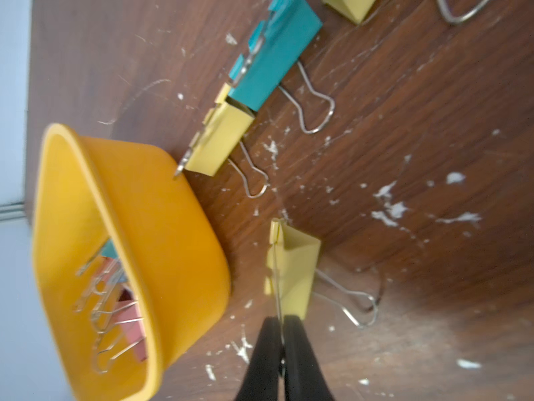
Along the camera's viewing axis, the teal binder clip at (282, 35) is 10 centimeters out.
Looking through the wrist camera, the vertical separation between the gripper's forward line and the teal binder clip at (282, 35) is 11 centimeters up.
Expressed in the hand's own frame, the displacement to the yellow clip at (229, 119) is 2 centimeters to the left, 7 centimeters up and 7 centimeters forward.
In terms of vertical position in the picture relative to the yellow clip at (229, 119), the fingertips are further down.
